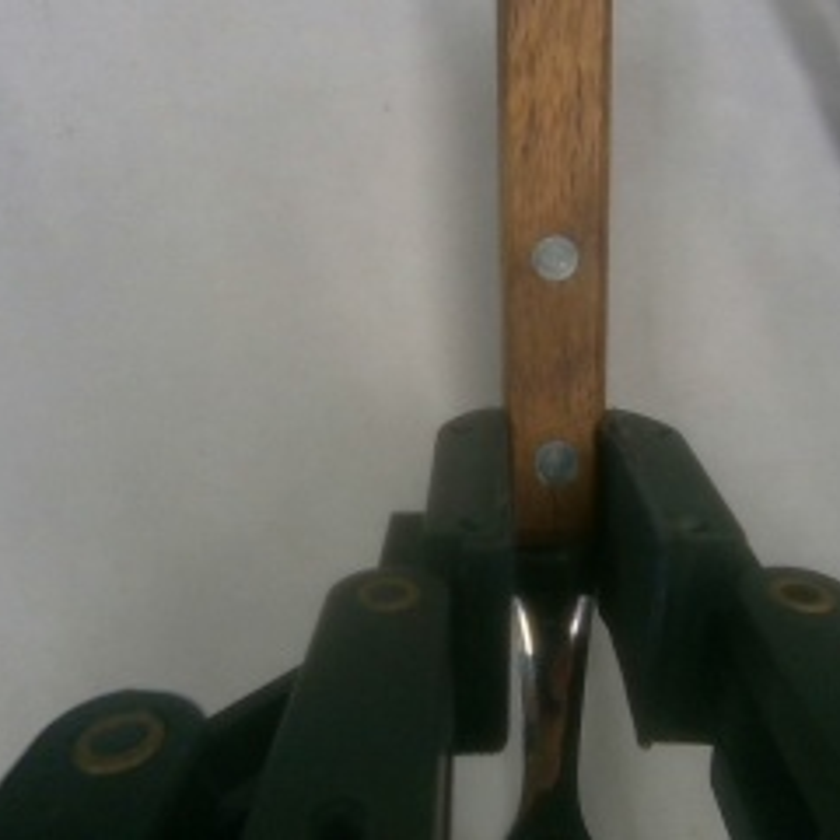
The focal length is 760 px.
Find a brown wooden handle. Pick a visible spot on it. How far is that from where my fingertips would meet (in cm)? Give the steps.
Where the fingertips would meet: at (545, 464), depth: about 11.2 cm
Brown wooden handle: at (544, 355), depth: about 8.5 cm
Ahead = object depth - fingertip depth = 8.5 - 11.2 = -2.7 cm
Right of the fingertips: about -0.2 cm
Down from the fingertips: about -1.4 cm
Total distance = sqrt(ahead^2 + right^2 + down^2) = sqrt((-2.7)^2 + (-0.2)^2 + (-1.4)^2) = 3.0 cm
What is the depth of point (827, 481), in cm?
12.7
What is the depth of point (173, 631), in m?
0.12
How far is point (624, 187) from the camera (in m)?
0.13
